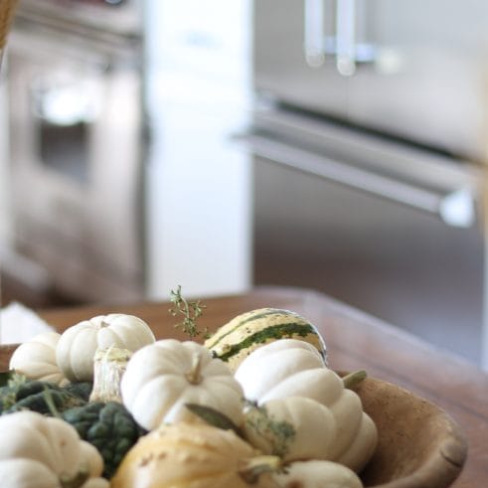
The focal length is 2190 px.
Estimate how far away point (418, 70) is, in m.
3.077
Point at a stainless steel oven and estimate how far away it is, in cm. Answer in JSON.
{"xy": [75, 129], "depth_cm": 422.8}
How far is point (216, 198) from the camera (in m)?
3.755
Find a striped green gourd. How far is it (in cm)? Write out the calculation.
Location: (260, 334)
Opposite edges: (205, 343), (313, 325)
Size in the image = √((313 − 205)² + (343 − 325)²) = 109 px
Actual size ≈ 7.3 cm
Distance from the camera = focal length × actual size / size in the image = 2190 × 7.3 / 109 = 146.7 cm
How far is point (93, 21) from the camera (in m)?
4.085
